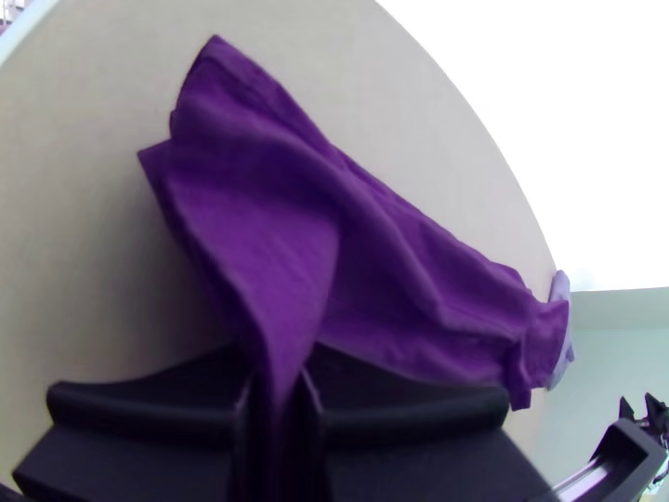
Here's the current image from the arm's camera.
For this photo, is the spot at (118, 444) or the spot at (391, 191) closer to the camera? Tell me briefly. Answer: the spot at (118, 444)
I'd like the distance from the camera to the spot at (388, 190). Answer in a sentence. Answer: The camera is 9.2 inches from the spot at (388, 190).
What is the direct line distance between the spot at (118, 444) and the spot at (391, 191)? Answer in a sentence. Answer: I get 9.0 inches.
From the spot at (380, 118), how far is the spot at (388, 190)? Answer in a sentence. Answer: It comes to 2.5 inches.
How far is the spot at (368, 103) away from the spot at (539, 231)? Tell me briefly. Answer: roughly 23.2 inches
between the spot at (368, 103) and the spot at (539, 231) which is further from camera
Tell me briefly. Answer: Probably the spot at (539, 231).
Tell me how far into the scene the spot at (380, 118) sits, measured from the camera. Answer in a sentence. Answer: Its depth is about 9.7 inches.
